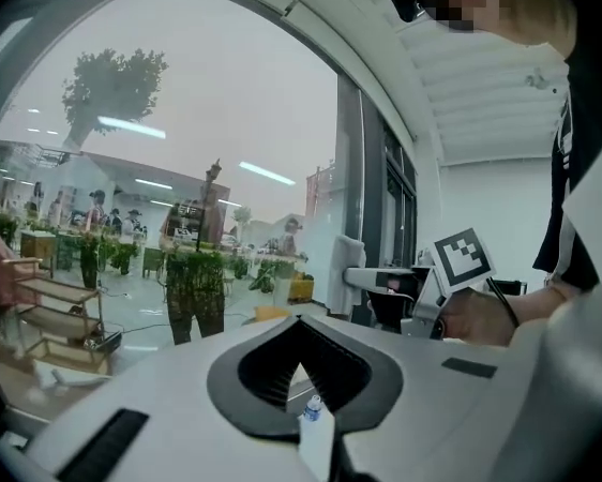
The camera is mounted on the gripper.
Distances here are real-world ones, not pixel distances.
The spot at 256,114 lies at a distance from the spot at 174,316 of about 89.3 cm.
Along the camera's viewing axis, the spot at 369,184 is 89.3 cm out.
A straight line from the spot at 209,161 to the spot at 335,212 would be 67.4 cm long.
